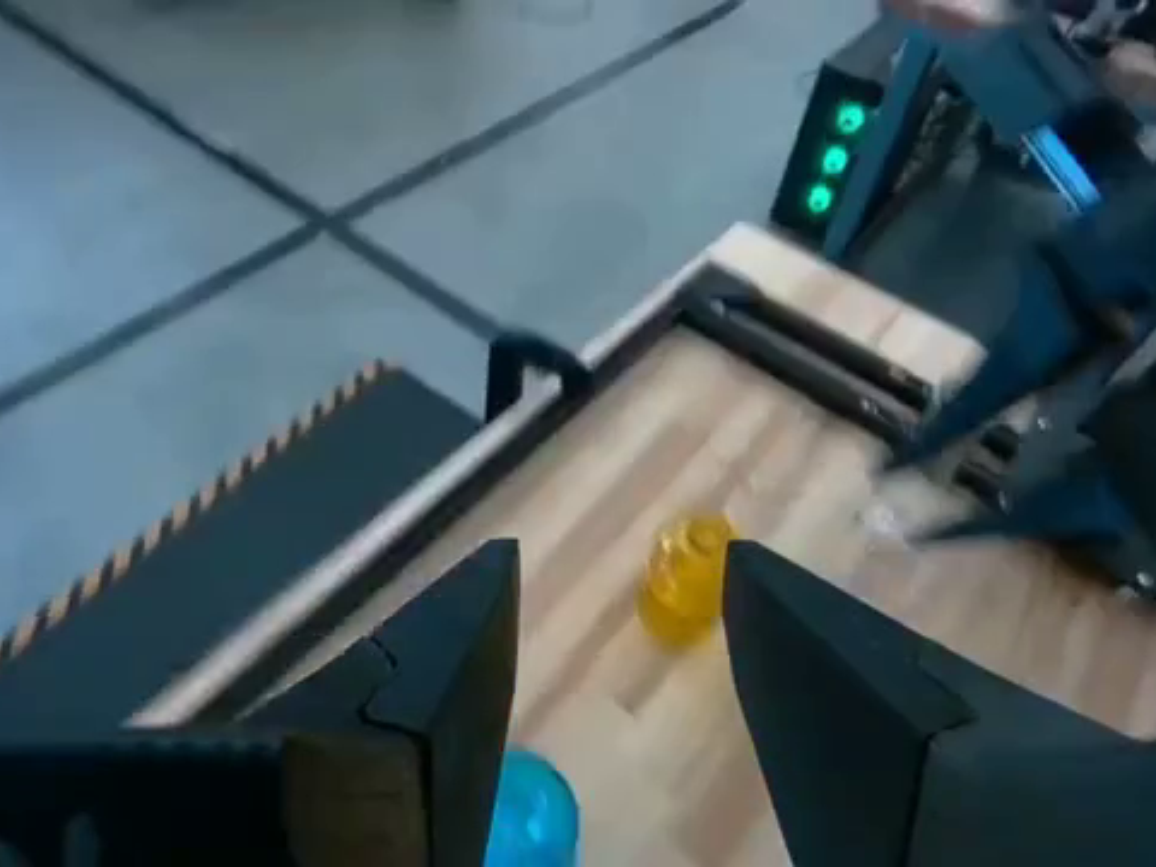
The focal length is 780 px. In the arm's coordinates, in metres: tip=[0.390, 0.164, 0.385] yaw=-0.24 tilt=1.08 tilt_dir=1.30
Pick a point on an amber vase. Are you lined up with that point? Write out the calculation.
Amber vase: at (685, 579)
Spot straight below the gripper: below the picture
Offset right in the picture ≈ 0.088 m
Offset up in the picture ≈ 0.208 m
Picture right, in the arm's axes = (cos(yaw), sin(yaw)) = (cos(-0.24), sin(-0.24)) = (0.971, -0.238)
Picture up, in the arm's axes = (-sin(yaw), cos(yaw)) = (0.238, 0.971)
Move = offset right × picture right + offset up × picture up = 0.088 × (0.971, -0.238) + 0.208 × (0.238, 0.971) = (0.135, 0.181) m
Target = tip + move = (0.390, 0.164) + (0.135, 0.181) = (0.525, 0.345) m
Length of the move = √(0.135² + 0.181²) = 0.226 m
Lined up (within 0.02 m)? 0.226 ≥ 0.02, so no
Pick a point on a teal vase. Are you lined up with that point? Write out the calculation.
Teal vase: at (535, 807)
Spot straight below the gripper: below the picture
Offset right in the picture ≈ -0.005 m
Offset up in the picture ≈ 0.057 m
Picture right, in the arm's axes = (cos(yaw), sin(yaw)) = (cos(-0.24), sin(-0.24)) = (0.971, -0.238)
Picture up, in the arm's axes = (-sin(yaw), cos(yaw)) = (0.238, 0.971)
Move = offset right × picture right + offset up × picture up = -0.005 × (0.971, -0.238) + 0.057 × (0.238, 0.971) = (0.009, 0.057) m
Target = tip + move = (0.390, 0.164) + (0.009, 0.057) = (0.399, 0.221) m
Length of the move = √(0.009² + 0.057²) = 0.058 m
Lined up (within 0.02 m)? 0.058 ≥ 0.02, so no
